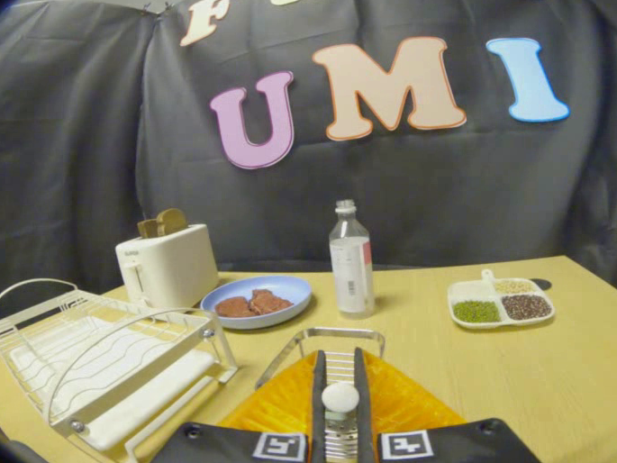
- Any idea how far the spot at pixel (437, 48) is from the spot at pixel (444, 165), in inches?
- ~15.0 inches
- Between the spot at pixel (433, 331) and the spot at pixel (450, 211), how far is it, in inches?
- 16.1 inches or so.
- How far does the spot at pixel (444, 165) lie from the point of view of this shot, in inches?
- 25.1 inches.
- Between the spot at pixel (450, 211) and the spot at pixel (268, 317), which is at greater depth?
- the spot at pixel (450, 211)
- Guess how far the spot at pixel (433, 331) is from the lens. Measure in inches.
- Approximately 13.7 inches.
